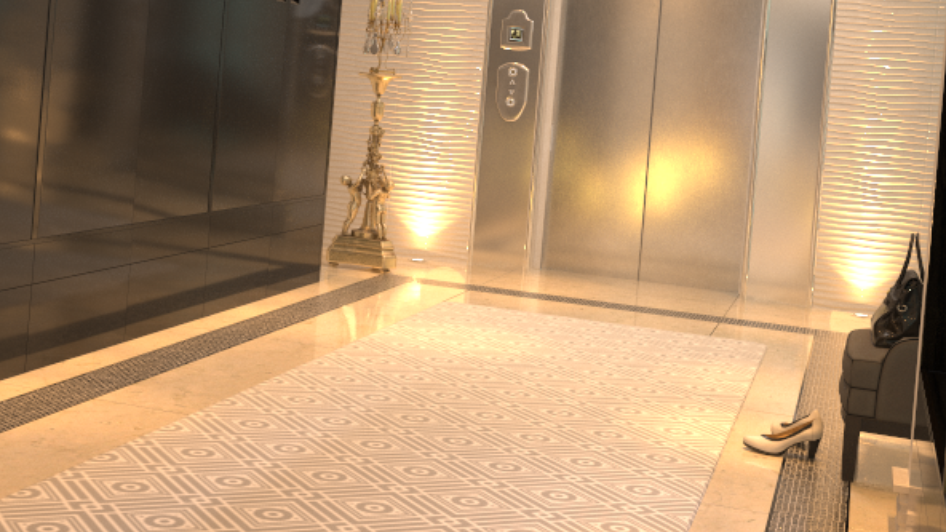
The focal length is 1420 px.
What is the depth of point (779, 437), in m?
4.343
